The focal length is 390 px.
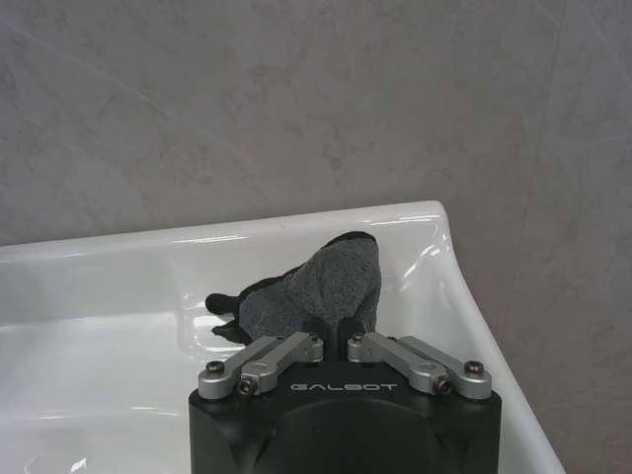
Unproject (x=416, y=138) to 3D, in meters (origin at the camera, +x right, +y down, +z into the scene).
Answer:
(0.079, -0.076, 0.289)

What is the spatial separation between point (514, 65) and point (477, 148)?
60 mm

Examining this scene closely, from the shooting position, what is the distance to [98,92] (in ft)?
0.888

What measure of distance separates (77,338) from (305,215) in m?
0.222

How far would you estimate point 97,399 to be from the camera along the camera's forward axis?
0.922 feet

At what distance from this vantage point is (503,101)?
0.273 meters

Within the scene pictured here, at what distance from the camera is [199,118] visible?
281 millimetres

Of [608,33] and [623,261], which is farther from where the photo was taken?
[623,261]

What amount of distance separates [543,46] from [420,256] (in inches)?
6.39

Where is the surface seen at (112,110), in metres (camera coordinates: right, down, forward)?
(-0.144, -0.094, 0.278)

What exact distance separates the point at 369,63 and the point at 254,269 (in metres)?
0.174

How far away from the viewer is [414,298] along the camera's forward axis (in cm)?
28.1

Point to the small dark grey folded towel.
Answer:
(316, 290)

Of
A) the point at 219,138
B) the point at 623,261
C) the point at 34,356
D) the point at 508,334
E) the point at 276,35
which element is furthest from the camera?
the point at 508,334

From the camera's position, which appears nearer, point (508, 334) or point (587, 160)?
point (587, 160)

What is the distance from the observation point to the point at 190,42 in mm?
252

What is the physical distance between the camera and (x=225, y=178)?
1.007ft

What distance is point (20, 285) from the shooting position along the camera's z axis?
330 mm
